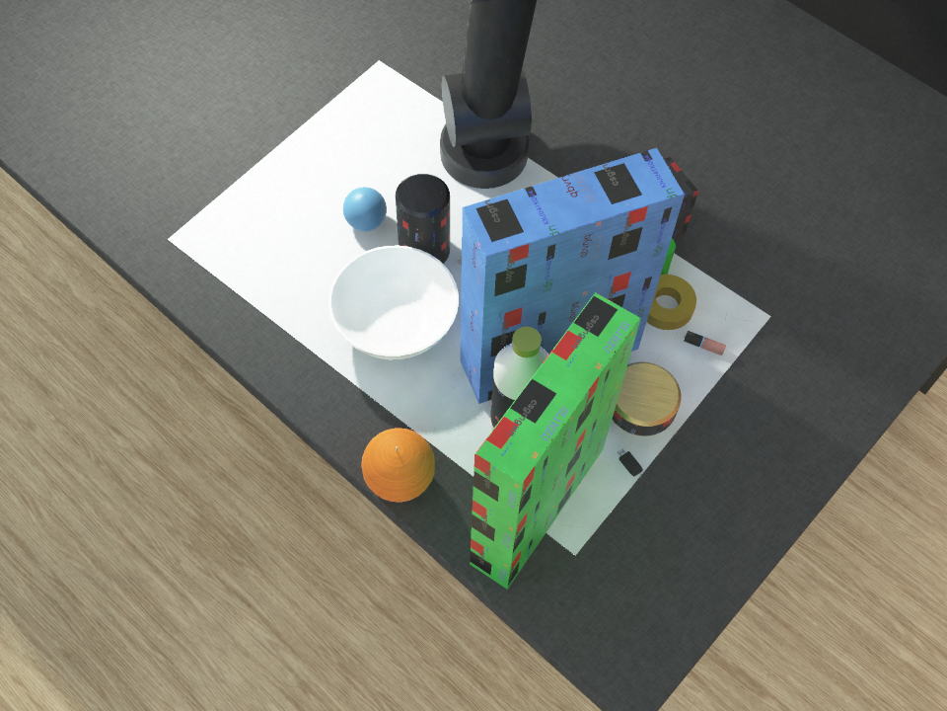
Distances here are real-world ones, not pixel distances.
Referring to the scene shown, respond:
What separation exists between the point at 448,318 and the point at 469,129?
0.244 m

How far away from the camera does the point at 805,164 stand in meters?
1.529

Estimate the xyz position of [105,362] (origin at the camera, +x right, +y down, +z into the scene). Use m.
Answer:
(-0.681, 0.014, 2.066)

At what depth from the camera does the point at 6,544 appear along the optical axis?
189.4 cm

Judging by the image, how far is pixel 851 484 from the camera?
6.478 feet

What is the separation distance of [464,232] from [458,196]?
1.243 ft

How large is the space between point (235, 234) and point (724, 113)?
0.697 m

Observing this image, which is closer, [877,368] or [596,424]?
[596,424]

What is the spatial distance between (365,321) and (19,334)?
100.4 cm

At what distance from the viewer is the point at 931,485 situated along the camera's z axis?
197.6cm

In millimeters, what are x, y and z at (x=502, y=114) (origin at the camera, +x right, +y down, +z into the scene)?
(36, -301, 1396)

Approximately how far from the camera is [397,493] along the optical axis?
1.231m

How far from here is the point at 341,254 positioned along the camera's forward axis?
1.443m

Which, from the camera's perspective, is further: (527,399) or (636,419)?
(636,419)

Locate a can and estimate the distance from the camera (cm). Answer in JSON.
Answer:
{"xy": [424, 214], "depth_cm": 132.7}

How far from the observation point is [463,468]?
51.20 inches

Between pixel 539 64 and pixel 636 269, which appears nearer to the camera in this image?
pixel 636 269

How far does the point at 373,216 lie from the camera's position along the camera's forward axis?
4.663 feet
